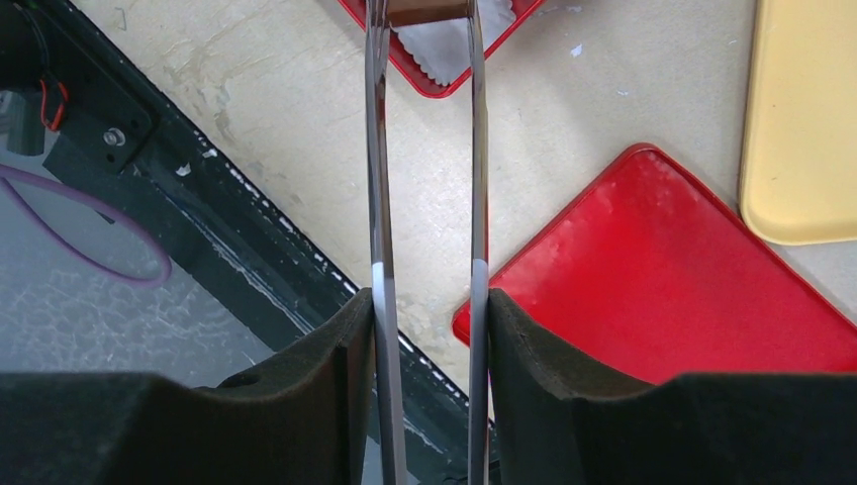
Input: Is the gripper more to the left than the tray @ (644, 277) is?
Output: Yes.
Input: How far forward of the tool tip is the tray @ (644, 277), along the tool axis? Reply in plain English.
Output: Moving straight along its axis, the tool tip reaches the level of the tray @ (644, 277) after 9.5 cm.
